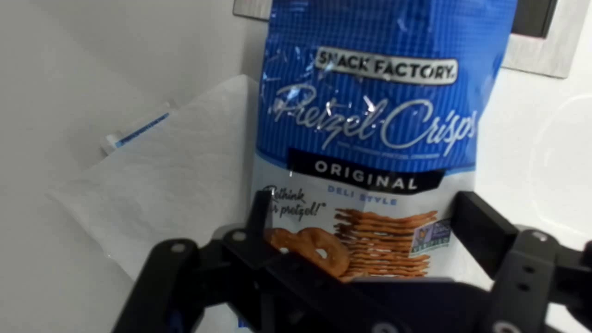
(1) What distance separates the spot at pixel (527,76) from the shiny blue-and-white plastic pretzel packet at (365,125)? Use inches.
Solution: Somewhere around 4.5 in.
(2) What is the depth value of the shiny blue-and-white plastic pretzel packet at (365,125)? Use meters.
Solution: 0.131 m from the camera.
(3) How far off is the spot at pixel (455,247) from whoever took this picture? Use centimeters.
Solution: Roughly 16.2 cm from the viewpoint.
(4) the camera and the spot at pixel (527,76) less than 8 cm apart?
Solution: no
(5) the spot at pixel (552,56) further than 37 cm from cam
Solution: no
